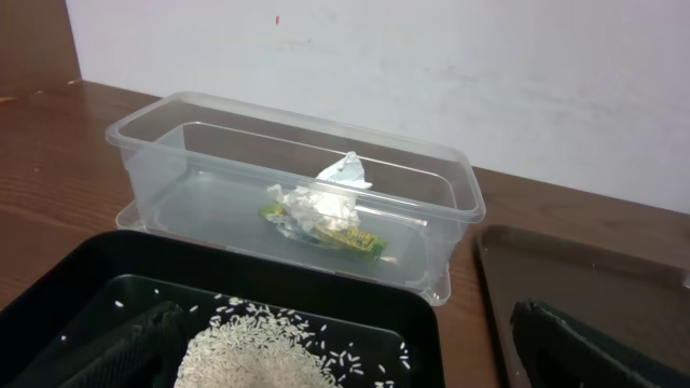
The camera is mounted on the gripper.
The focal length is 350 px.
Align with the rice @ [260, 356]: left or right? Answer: left
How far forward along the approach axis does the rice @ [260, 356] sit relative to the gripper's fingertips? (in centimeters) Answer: approximately 10.2 cm
